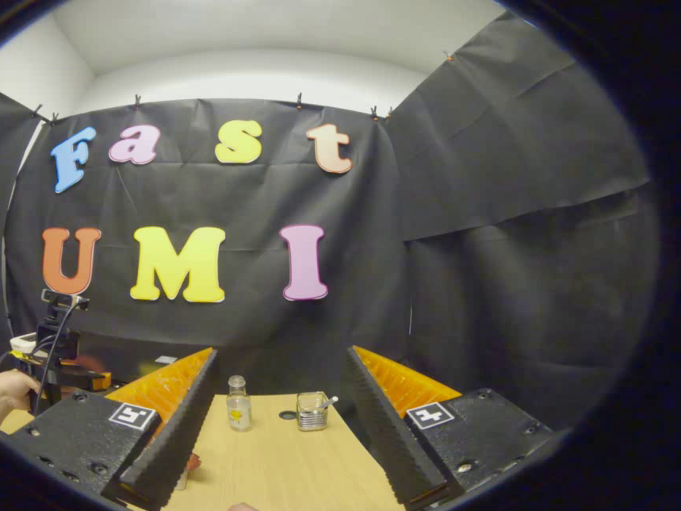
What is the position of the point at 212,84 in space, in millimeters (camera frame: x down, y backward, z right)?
(-1035, -921, -597)

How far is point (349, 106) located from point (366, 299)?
1099mm

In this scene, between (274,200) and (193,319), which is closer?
(193,319)

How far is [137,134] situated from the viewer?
709 mm

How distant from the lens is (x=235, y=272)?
0.825 m

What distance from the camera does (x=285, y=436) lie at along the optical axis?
0.478 m

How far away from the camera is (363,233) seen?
1.003m

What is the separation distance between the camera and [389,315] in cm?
95.8

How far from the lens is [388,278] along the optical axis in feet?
3.212

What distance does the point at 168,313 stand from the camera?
0.704m

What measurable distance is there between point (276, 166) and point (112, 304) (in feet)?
2.902

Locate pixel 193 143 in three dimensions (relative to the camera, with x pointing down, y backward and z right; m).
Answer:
(-0.538, -0.829, -0.577)

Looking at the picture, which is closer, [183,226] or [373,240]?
[183,226]

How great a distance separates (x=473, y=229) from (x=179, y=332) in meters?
1.024

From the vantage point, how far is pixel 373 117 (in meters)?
1.143

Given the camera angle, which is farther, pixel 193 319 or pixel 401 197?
pixel 401 197

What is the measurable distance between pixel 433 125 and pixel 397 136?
25.5 centimetres
